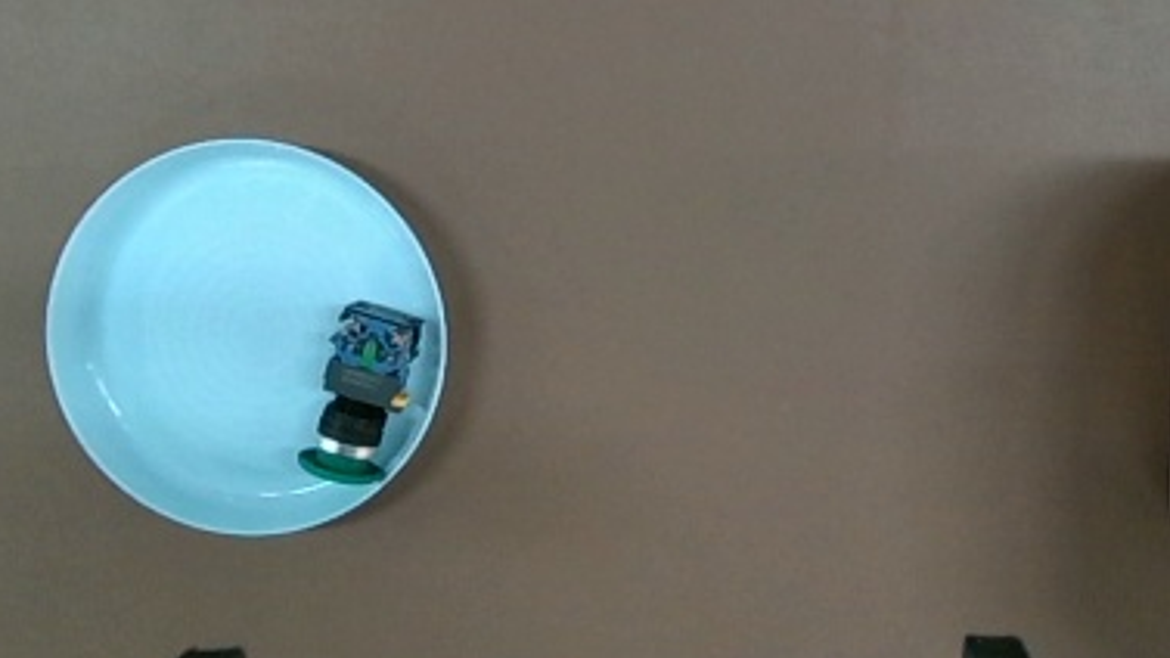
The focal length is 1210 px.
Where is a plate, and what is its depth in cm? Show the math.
Position in the image: (206, 274)
Opposite edges: (48, 338), (445, 338)
Span in the image = 445 - 48 = 397 px
Actual span ≈ 18.3 cm
Distance = focal length · actual span / span in the image = 1210 · 18.3 / 397 = 55.8 cm
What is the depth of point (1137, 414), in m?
0.570
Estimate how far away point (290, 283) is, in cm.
56.4
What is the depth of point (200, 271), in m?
0.563
